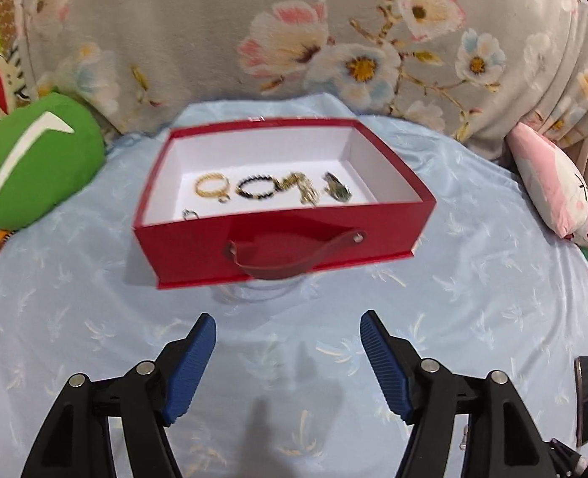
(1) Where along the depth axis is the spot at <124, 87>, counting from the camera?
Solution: 402 mm
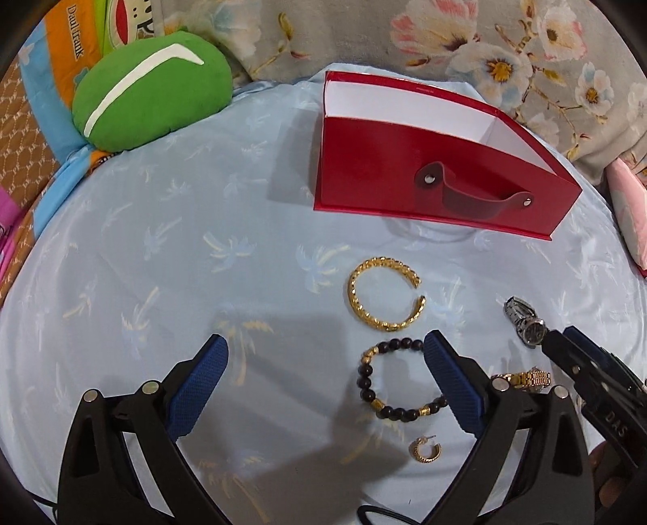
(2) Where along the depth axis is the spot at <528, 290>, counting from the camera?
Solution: 186 mm
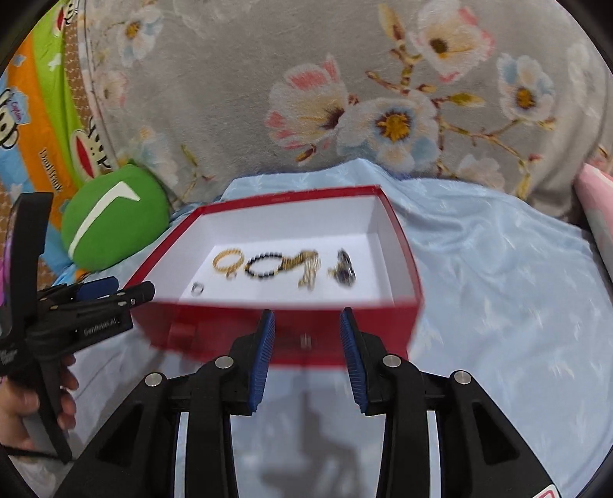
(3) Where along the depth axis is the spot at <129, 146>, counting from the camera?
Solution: 518 mm
